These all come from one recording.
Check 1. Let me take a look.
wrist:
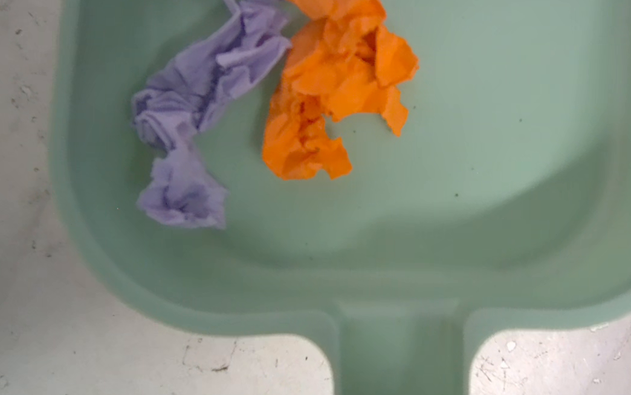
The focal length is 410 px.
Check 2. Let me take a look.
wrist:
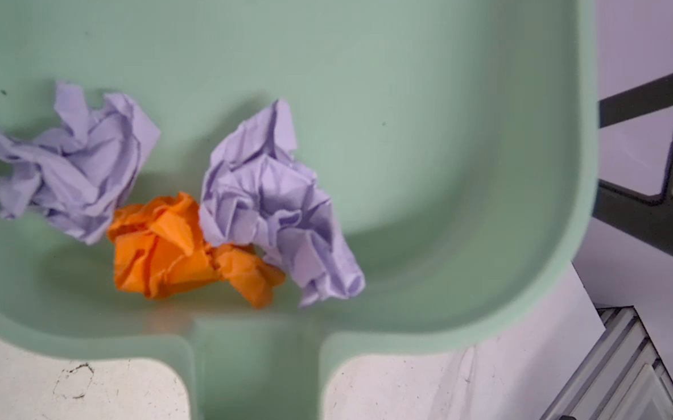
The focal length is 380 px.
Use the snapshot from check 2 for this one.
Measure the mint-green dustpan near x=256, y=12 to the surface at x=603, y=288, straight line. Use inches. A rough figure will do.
~26 inches.

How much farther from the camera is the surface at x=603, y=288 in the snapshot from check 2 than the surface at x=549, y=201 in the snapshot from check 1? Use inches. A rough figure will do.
20 inches.

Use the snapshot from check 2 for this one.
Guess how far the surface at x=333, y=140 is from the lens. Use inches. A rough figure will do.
~4 inches.

